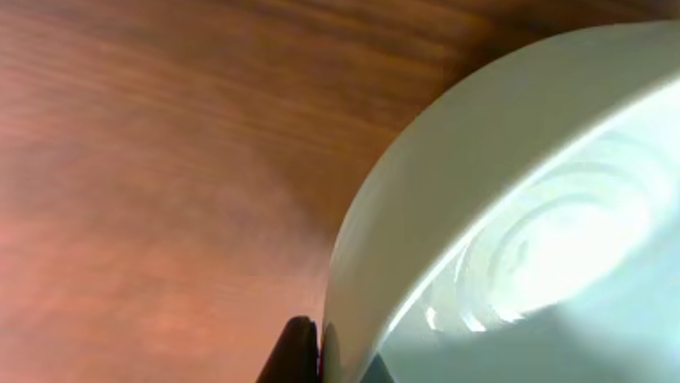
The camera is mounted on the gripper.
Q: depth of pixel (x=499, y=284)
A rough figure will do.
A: 14 cm
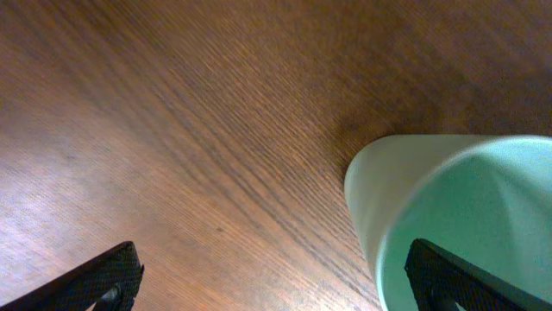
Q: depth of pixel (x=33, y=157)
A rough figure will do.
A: 16 cm
